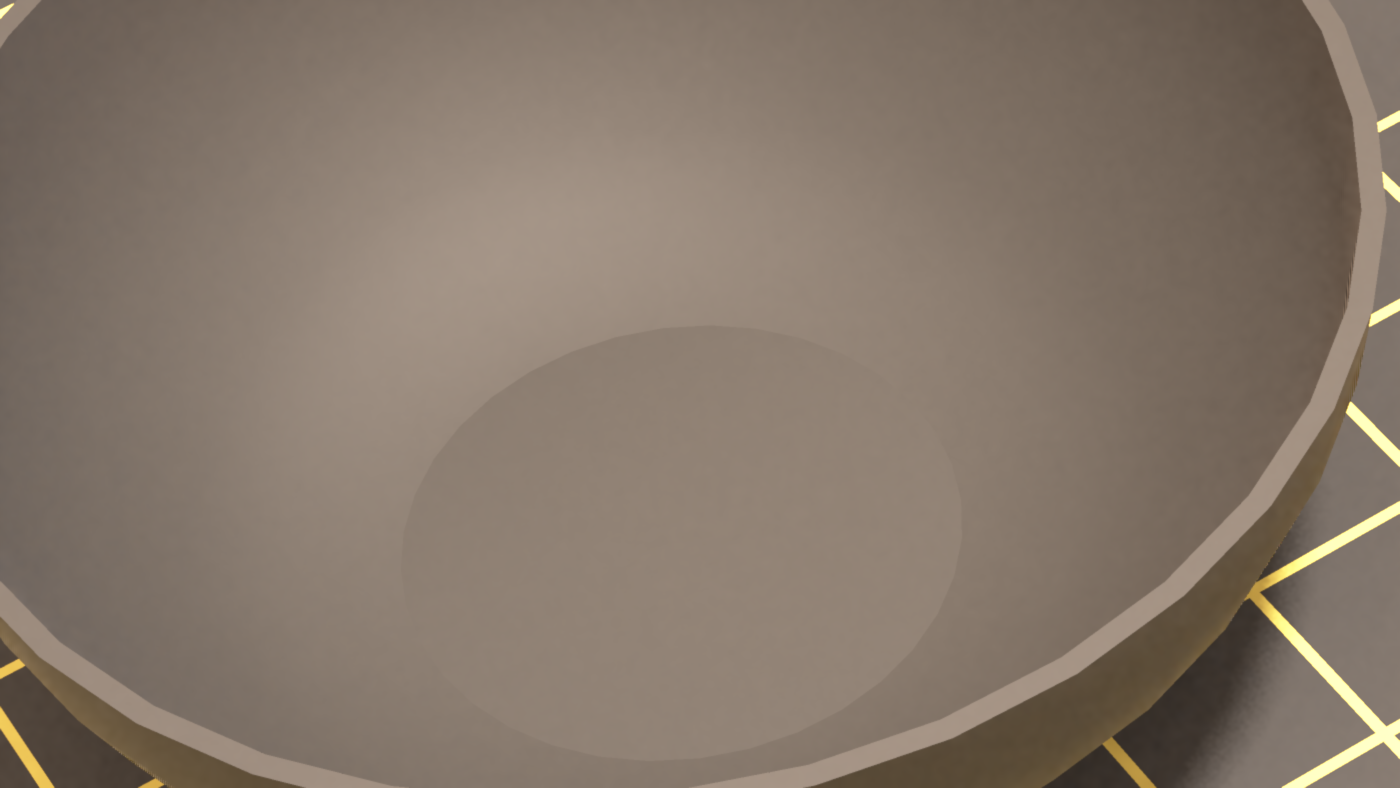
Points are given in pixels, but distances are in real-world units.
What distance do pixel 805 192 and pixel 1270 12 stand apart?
0.269ft

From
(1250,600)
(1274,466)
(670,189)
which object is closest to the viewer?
(1274,466)

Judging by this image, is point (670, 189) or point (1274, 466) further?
point (670, 189)

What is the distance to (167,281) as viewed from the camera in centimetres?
65.3

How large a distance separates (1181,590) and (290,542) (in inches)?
5.79

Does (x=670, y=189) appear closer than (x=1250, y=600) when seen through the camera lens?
No

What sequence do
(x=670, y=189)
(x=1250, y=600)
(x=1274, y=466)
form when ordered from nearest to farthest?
(x=1274, y=466)
(x=1250, y=600)
(x=670, y=189)

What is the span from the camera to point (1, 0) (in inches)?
28.86

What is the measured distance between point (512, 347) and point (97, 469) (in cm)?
6.6

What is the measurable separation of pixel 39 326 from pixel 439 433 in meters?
0.059

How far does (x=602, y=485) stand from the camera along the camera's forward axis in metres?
0.650

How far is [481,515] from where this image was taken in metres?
0.649

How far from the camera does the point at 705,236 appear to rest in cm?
67.4

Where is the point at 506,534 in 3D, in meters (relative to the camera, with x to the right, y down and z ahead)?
(-0.026, 0.019, 0.646)

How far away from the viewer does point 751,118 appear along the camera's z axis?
2.213 feet

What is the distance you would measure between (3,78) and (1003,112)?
0.446ft

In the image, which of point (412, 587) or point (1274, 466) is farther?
point (412, 587)

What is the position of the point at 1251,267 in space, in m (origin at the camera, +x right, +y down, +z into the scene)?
(0.071, -0.016, 0.624)

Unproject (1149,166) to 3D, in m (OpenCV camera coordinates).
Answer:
(0.060, -0.030, 0.644)

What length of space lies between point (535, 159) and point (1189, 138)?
95 mm

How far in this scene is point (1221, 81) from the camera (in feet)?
2.073

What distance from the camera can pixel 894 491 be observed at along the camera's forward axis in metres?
0.643

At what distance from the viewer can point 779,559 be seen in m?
0.638
